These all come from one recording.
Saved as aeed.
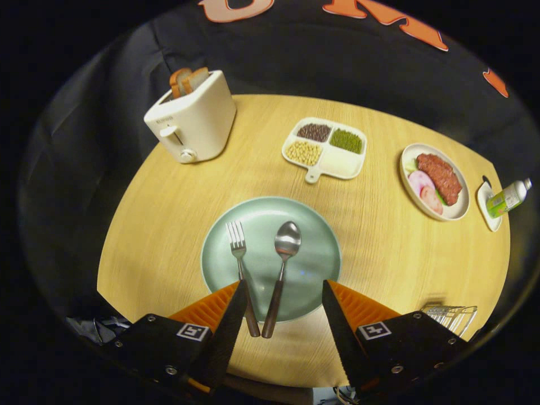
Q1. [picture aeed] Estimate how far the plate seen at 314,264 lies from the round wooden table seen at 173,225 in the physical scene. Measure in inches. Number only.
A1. 10.8

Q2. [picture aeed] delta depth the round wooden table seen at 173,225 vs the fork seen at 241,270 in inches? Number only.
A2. 2.6

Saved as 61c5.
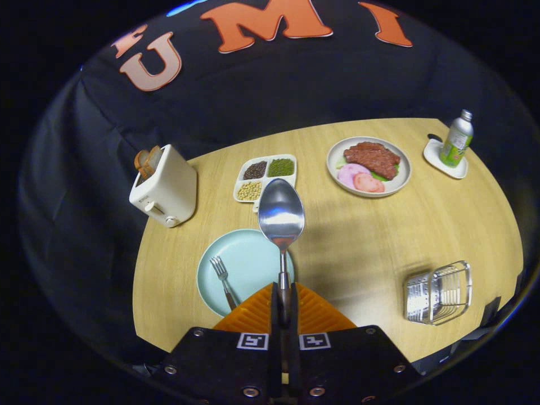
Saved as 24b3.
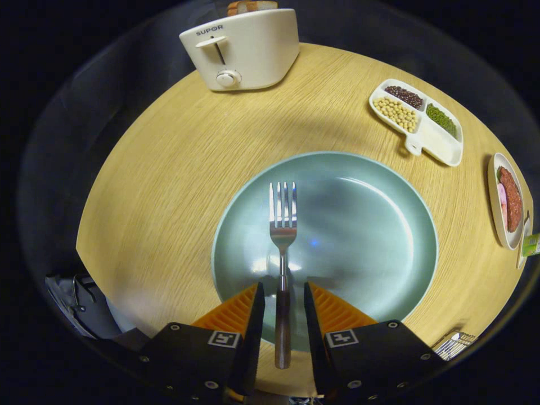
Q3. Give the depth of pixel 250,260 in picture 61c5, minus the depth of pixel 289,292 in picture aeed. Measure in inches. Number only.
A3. 4.3

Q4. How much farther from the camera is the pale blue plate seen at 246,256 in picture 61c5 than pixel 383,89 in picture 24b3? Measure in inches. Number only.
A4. 6.5

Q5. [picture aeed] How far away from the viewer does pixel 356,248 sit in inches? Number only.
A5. 10.7

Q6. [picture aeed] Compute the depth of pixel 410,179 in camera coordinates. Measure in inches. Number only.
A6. 11.4

